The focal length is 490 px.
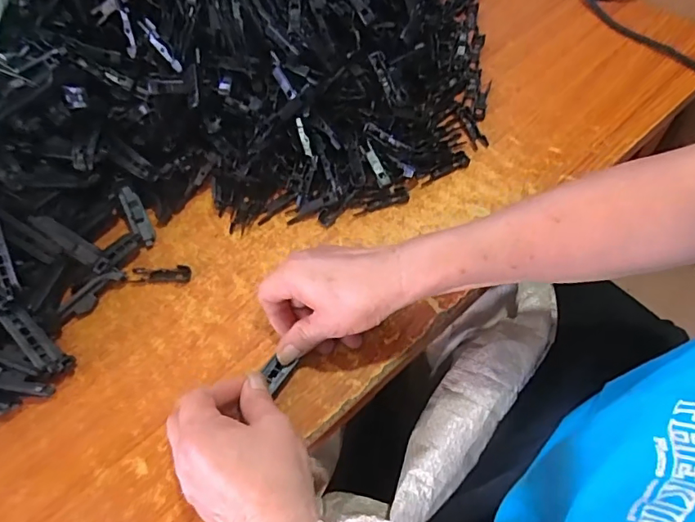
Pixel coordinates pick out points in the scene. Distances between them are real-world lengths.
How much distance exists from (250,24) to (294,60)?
0.054 meters

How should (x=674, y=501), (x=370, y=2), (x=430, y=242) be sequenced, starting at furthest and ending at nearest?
(x=370, y=2) → (x=430, y=242) → (x=674, y=501)

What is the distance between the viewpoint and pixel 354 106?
19.07 inches

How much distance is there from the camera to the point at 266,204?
47.5 centimetres

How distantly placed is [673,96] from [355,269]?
1.339 feet

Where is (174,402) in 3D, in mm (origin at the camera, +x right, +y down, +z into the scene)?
(-139, 113, 395)

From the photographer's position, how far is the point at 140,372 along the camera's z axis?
407 millimetres

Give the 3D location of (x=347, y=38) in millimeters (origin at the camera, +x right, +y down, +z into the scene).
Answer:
(0, -222, 490)

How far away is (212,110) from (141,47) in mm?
83

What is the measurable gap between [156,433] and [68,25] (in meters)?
0.364

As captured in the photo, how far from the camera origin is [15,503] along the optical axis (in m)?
0.365

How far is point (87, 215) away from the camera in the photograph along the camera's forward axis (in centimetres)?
44.9

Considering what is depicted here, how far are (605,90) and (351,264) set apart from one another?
1.200ft

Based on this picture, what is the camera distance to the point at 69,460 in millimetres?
379

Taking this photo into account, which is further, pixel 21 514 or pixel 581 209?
pixel 21 514

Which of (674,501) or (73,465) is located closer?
(674,501)

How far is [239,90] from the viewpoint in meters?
0.468

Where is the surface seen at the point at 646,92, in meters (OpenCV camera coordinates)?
(0.309, -0.175, 0.508)

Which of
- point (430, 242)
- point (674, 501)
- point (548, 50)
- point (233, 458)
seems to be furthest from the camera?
point (548, 50)

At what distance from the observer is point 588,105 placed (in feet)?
1.648

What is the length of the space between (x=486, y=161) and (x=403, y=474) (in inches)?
11.97

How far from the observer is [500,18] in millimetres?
584
